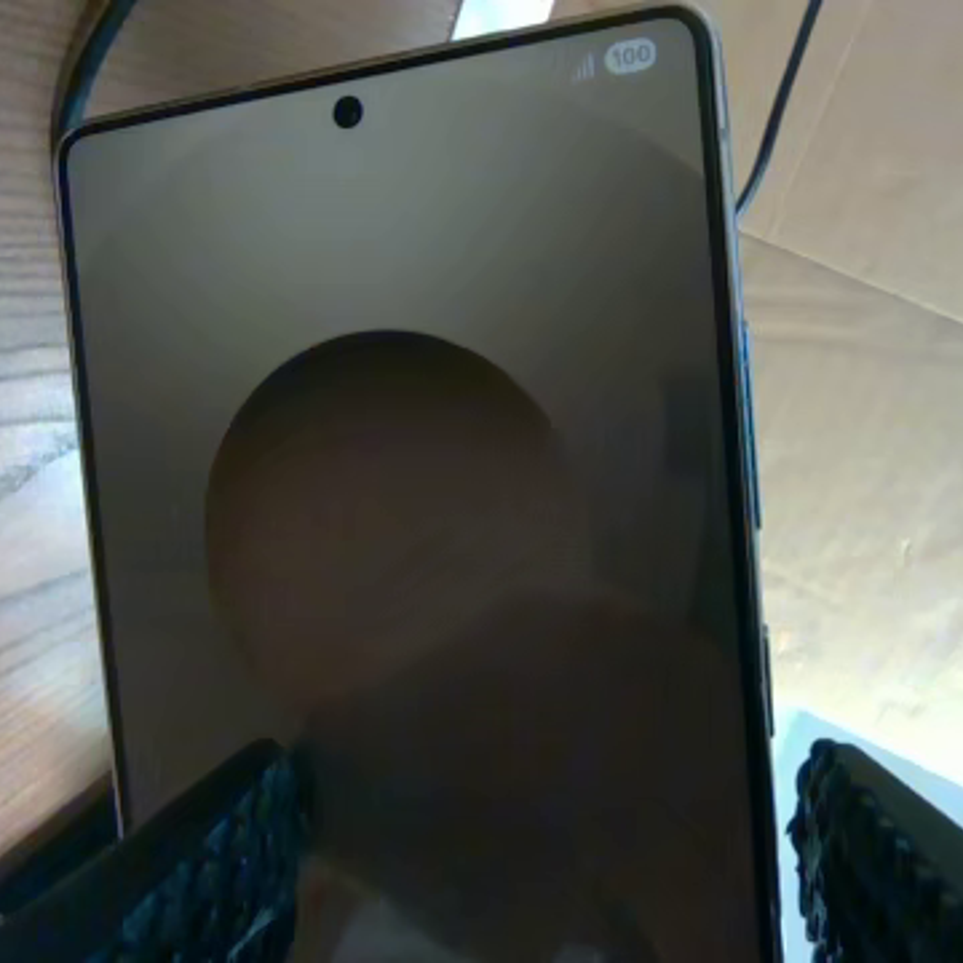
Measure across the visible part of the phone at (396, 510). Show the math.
Actual size ≈ 7.1 cm
Edge pixels: (92, 536), (753, 480)
Size in the image = sqrt((753 - 92)^2 + (536 - 480)^2) = 663 px
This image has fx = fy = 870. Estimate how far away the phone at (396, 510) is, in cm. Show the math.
Distance = focal length * actual size / size in the image = 870 * 7.1 / 663 = 9.3 cm
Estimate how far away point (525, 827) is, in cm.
9.1
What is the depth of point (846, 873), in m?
0.080
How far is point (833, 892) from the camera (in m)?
0.084
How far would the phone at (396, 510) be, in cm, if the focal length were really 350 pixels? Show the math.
Distance = focal length * actual size / size in the image = 350 * 7.1 / 663 = 3.7 cm
